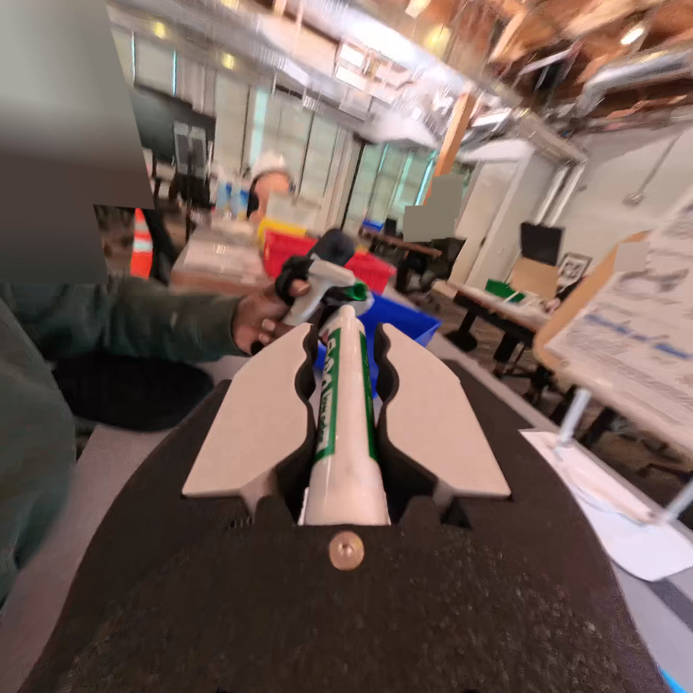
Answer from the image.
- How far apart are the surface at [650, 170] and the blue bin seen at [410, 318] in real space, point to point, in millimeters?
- ~5140 millimeters
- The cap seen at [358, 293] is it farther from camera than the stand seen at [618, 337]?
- no
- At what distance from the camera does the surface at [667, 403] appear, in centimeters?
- ~33.9 centimeters
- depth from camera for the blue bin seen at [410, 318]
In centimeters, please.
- ~70.5 centimeters
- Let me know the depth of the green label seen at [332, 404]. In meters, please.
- ~0.086 meters
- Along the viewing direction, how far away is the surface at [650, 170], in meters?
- ~3.635 meters
